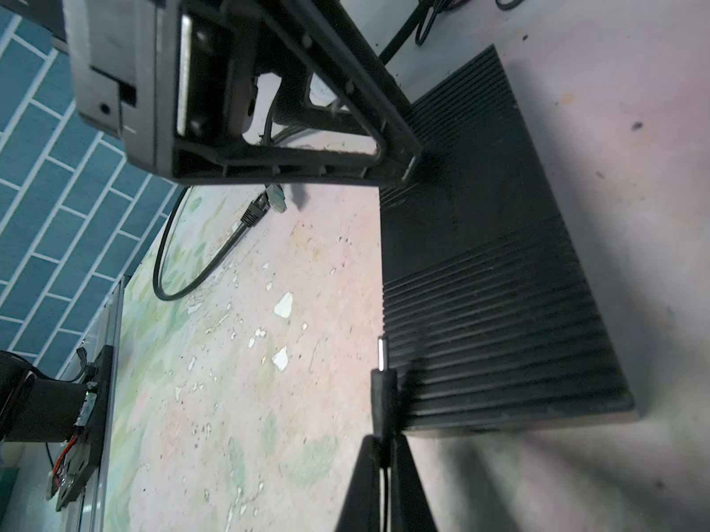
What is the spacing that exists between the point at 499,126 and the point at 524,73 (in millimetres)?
59

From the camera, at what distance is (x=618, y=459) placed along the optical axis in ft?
0.237

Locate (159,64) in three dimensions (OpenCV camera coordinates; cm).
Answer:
(-4.3, -4.2, 7.2)

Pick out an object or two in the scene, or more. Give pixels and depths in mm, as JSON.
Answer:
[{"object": "plug", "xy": [383, 391], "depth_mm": 90}]

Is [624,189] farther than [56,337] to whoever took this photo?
No

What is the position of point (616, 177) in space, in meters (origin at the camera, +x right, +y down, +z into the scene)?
(0.093, -0.030, 0.100)

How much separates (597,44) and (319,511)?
22.6cm

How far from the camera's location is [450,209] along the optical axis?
0.112 metres

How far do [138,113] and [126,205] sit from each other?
2.111 ft

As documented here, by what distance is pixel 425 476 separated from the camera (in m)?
0.104

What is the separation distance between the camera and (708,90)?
0.091 meters

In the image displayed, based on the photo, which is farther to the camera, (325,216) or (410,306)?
(325,216)

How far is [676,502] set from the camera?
63mm

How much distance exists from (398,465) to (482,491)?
39mm

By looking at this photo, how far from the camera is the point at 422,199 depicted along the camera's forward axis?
0.404 feet

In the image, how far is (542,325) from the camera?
0.077 meters

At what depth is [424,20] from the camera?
0.687 feet

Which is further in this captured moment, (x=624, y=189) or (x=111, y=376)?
(x=111, y=376)
